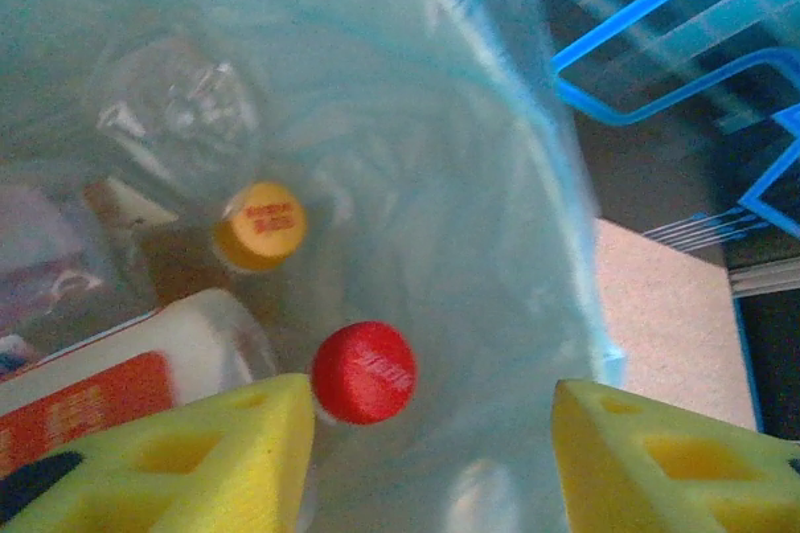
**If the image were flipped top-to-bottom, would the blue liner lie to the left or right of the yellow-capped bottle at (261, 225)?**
right

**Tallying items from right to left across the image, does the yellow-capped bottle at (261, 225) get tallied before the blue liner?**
no

